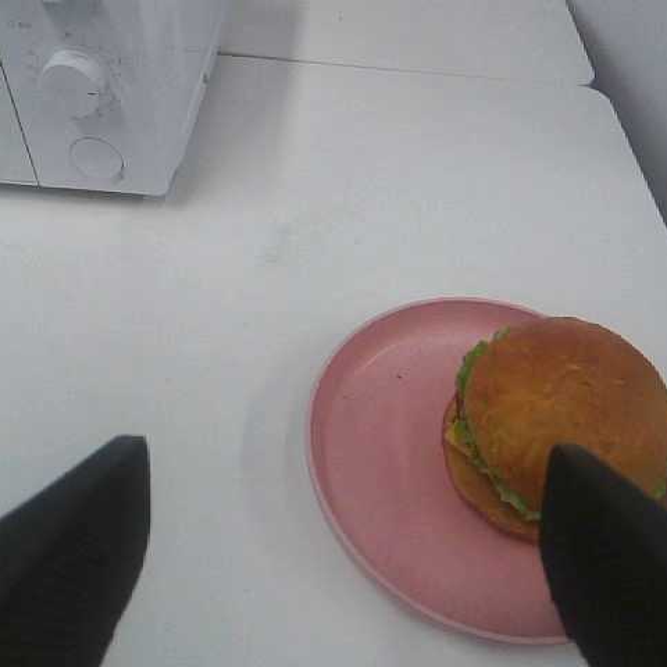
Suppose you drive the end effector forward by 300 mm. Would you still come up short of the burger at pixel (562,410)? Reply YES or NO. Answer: NO
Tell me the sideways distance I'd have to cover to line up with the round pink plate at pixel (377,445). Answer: Right by 18 mm
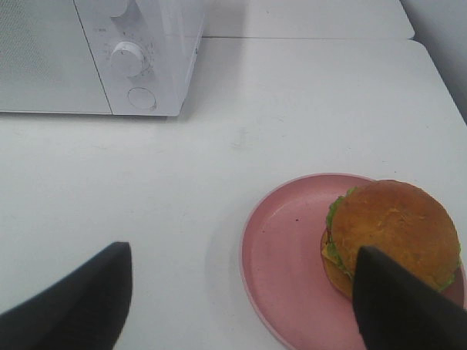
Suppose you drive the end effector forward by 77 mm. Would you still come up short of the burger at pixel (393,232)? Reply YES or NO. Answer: YES
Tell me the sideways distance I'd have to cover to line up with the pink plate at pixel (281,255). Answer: Right by 40 mm
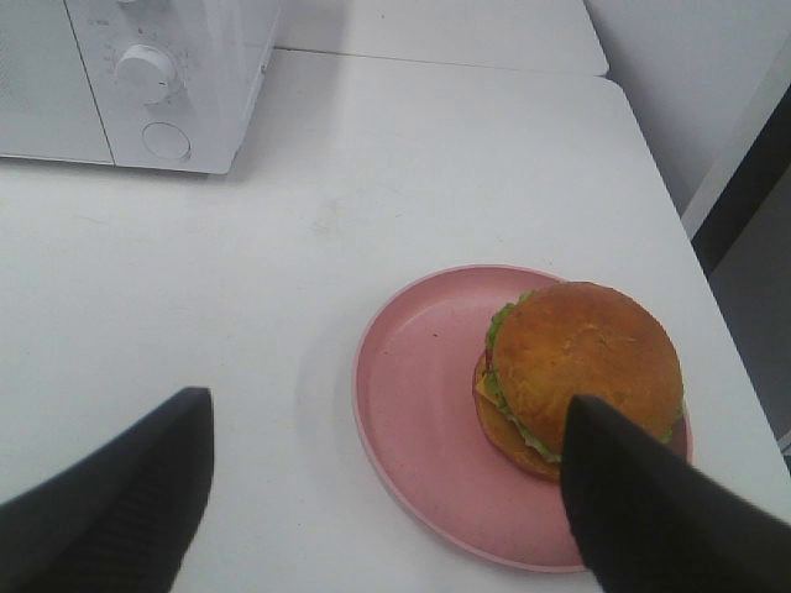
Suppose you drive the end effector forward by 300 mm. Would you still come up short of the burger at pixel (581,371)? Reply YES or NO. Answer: NO
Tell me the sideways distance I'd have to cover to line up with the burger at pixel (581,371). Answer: Right by 96 mm
